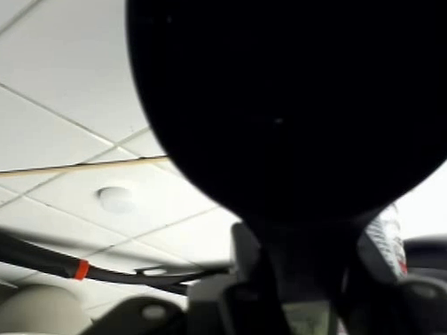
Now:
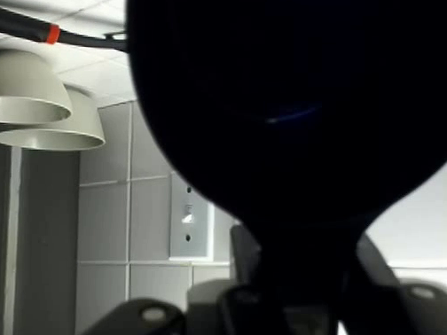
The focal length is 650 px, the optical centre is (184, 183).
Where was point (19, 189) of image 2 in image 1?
out of view
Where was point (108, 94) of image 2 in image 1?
hidden
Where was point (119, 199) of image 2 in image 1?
out of view
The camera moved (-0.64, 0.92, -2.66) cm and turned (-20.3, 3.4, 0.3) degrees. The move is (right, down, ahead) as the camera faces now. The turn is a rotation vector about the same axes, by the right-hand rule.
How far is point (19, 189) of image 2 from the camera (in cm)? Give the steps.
Match in image 1: out of view, so can't triangulate
Estimated depth ≈ 101.9 cm
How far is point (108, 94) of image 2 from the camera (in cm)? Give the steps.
Match in image 1: hidden, so can't triangulate
Estimated depth ≈ 89.0 cm
